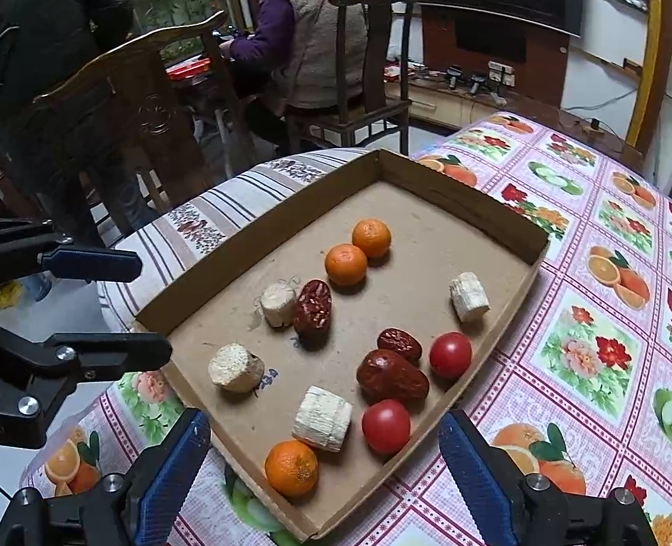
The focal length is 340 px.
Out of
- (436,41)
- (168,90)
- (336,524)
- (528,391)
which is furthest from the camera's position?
(436,41)

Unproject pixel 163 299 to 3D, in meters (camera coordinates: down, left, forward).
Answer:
(0.018, 0.137, 0.248)

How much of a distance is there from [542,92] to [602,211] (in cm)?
214.3

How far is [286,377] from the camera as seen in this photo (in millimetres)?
231

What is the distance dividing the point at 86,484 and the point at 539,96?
8.850 ft

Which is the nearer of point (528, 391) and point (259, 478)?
point (259, 478)

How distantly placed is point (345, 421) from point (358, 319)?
93mm

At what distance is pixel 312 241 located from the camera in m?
0.318

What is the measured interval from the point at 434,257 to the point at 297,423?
0.190 m

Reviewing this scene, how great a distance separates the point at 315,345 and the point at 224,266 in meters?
0.107

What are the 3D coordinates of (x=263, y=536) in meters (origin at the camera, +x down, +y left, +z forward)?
(0.162, 0.044, 0.162)

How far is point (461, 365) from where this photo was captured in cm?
20.9

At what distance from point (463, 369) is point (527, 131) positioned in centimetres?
48.6

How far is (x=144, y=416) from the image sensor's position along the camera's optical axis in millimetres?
213

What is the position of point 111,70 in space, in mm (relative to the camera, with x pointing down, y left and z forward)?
(-460, 467, 520)

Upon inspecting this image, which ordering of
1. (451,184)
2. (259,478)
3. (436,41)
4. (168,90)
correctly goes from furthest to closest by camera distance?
1. (436,41)
2. (168,90)
3. (451,184)
4. (259,478)

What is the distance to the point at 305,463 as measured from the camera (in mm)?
170

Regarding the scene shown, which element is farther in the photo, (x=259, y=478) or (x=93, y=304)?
(x=93, y=304)

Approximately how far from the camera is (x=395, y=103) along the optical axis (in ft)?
4.370

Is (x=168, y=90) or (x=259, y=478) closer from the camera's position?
(x=259, y=478)

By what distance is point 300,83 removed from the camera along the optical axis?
113.7 cm

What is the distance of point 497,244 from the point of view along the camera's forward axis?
0.309 meters

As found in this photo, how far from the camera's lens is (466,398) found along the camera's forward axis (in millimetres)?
216
